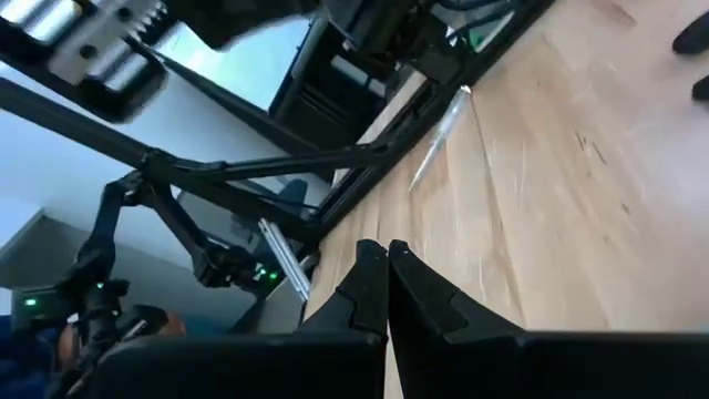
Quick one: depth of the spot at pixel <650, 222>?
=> 16.9 cm
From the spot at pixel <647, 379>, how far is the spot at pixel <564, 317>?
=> 17.5 cm
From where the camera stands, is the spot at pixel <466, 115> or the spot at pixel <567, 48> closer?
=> the spot at pixel <567, 48>
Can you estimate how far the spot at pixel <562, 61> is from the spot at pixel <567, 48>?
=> 1.3 cm
